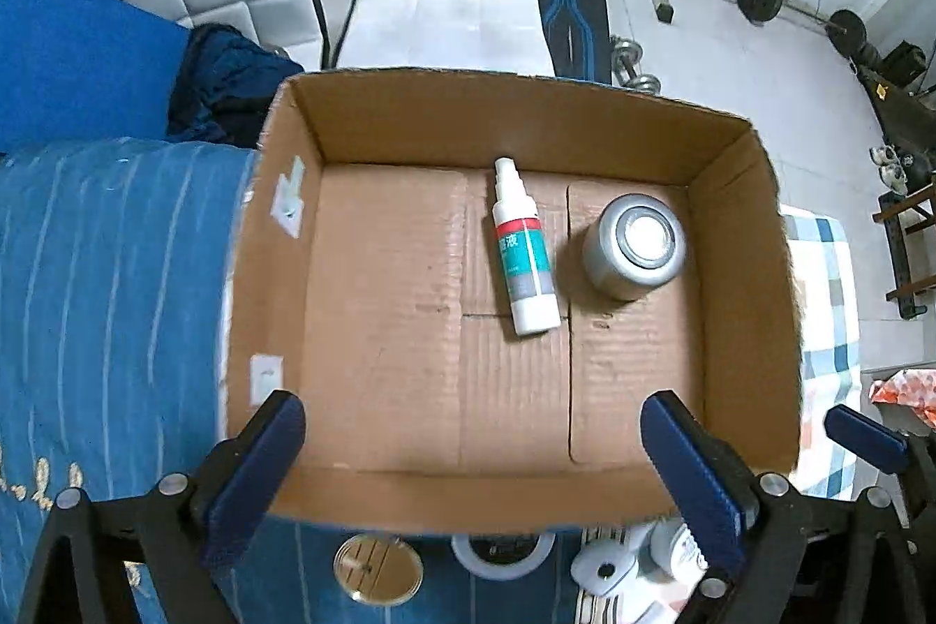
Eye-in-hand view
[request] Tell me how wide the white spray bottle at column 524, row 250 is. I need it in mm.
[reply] My estimate is 34 mm.
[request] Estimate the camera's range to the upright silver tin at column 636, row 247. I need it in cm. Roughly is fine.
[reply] 28 cm or so.
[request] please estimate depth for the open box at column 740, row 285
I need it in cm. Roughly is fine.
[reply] About 28 cm from the camera.
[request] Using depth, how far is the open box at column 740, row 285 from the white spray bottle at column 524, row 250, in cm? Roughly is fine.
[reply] roughly 17 cm
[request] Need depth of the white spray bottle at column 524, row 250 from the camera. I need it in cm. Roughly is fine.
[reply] About 30 cm.
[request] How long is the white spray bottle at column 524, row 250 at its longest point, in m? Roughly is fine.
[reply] It comes to about 0.14 m.
